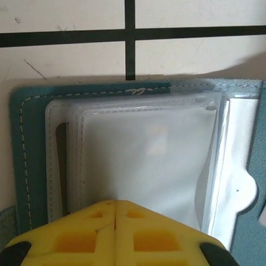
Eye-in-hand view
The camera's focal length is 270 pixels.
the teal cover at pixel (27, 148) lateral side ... Left
